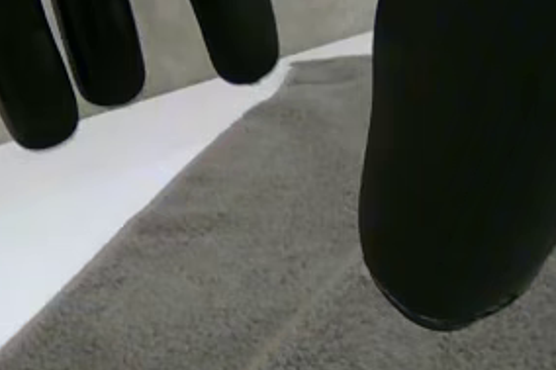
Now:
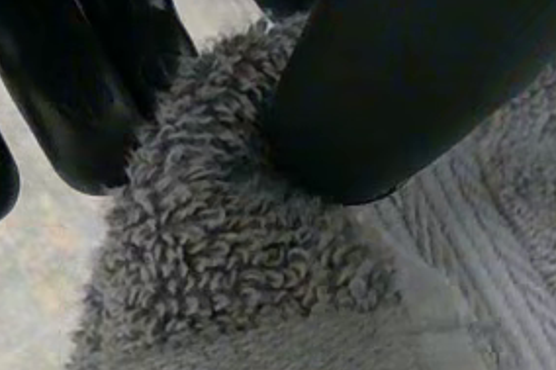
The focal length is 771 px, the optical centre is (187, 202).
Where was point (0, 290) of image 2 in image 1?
out of view
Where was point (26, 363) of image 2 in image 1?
out of view
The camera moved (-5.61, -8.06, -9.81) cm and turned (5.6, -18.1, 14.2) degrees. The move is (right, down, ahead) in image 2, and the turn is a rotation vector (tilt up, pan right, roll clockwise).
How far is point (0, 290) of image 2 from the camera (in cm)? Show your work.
In image 1: out of view, so can't triangulate
Depth ≈ 73.7 cm
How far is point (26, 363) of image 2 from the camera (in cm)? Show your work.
In image 1: out of view, so can't triangulate
Depth ≈ 75.0 cm
